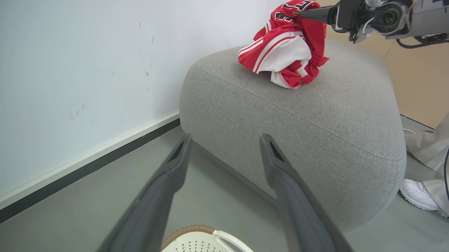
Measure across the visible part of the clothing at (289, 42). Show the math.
True size ≈ 15.8 cm
Edge pixels: (267, 23), (318, 67)
Size in pixels = √((318 - 267)² + (67 - 23)²) = 67 px
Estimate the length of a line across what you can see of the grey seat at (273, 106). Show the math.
True size ≈ 50.9 cm
Edge pixels: (188, 71), (406, 162)
Size in pixels = √((406 - 188)² + (162 - 71)²) = 236 px
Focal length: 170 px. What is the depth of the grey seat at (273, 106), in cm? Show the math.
Distance from the camera = focal length · true size / size in pixels = 170 · 50.9 / 236 = 36.7 cm
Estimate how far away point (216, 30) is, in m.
0.619
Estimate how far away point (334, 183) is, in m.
0.318
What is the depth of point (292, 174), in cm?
8.9
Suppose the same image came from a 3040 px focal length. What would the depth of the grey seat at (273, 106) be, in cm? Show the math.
Distance from the camera = focal length · true size / size in pixels = 3040 · 50.9 / 236 = 655.7 cm
